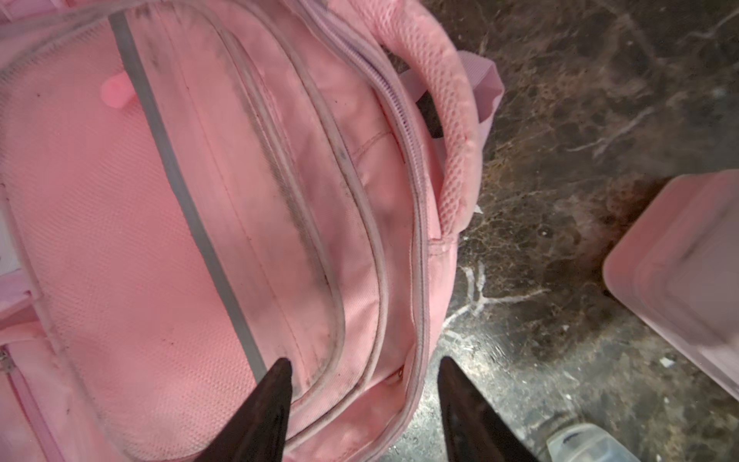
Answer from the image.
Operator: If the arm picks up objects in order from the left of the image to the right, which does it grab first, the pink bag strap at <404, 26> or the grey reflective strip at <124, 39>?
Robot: the grey reflective strip
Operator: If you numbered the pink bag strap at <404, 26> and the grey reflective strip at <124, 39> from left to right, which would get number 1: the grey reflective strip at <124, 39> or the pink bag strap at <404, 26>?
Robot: the grey reflective strip
